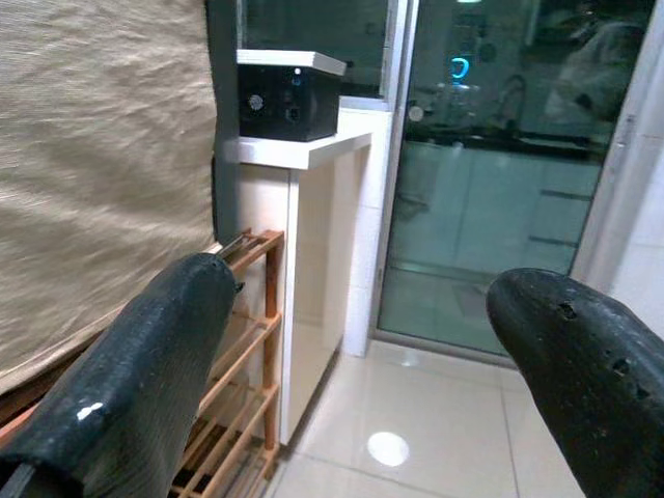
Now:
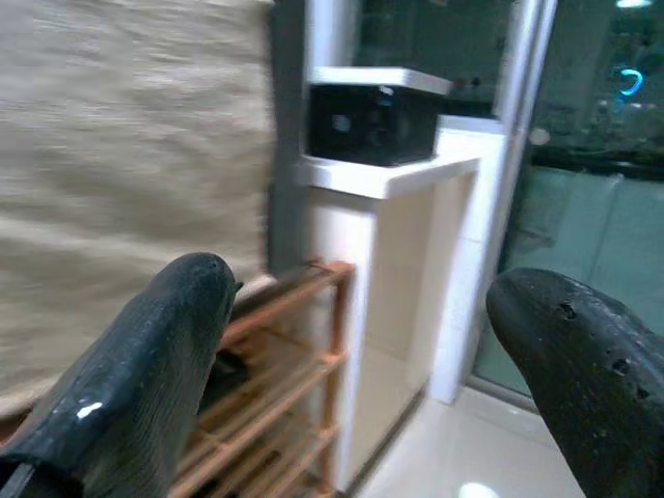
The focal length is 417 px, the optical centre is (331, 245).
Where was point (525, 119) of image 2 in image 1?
[403, 99]
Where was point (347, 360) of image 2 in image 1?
[281, 322]
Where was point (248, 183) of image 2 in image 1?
[198, 156]
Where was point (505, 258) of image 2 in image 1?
[393, 223]
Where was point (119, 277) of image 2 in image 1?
[104, 247]
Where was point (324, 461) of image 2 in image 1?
[266, 420]
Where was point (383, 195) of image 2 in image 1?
[307, 166]
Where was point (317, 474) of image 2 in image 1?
[260, 436]
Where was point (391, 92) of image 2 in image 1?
[301, 73]
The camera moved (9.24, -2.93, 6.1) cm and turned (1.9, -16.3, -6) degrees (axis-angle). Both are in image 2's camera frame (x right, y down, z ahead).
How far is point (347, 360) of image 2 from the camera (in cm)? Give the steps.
Match in image 1: (281, 322)
Lens distortion: small
Without the rotation = (281, 322) rotated by (-1.9, 16.3, 6) degrees = (392, 337)
Disparity in x = 392 - 347 = 45 px
Pixels from centre = 392 - 331 = 61 px
Depth = (focal length * move right - pixels from centre * move ahead) / disparity = (417 * 9.24 - 61 * 6.1) / 45 = (3853.08 - 372.1) / 45 = 3480.98 / 45 = 77.4 cm
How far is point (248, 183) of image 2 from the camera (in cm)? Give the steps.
Match in image 1: (198, 156)
Lens distortion: small
Without the rotation = (198, 156) rotated by (-1.9, 16.3, 6) degrees = (330, 167)
Disparity in x = 330 - 248 = 82 px
Pixels from centre = 330 - 331 = -1 px
Depth = (focal length * move right - pixels from centre * move ahead) / disparity = (417 * 9.24 - (-1) * 6.1) / 82 = (3853.08 - (-6.1)) / 82 = 3859.18 / 82 = 47.1 cm
